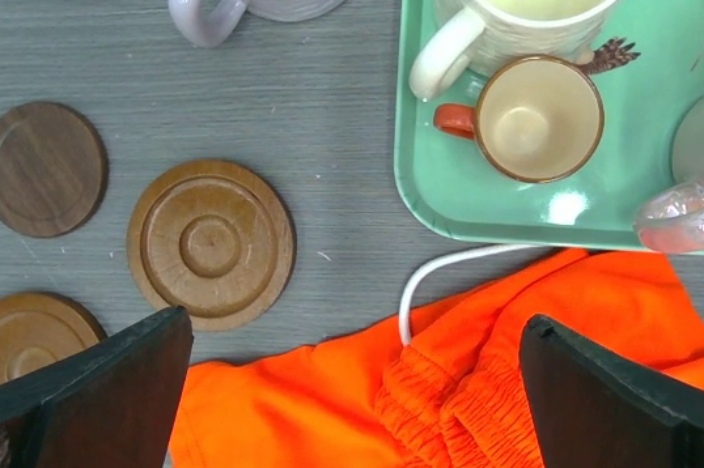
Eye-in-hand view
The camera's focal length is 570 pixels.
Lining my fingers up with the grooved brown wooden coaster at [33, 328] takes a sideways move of 21.7 cm to the left.
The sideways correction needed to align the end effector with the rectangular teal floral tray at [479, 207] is 7.5 cm to the right.
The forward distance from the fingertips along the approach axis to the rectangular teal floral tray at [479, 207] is 16.4 cm.
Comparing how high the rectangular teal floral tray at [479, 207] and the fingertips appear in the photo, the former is higher.
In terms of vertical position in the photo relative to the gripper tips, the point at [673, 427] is further down.
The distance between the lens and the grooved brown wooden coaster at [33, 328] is 37.6 cm.
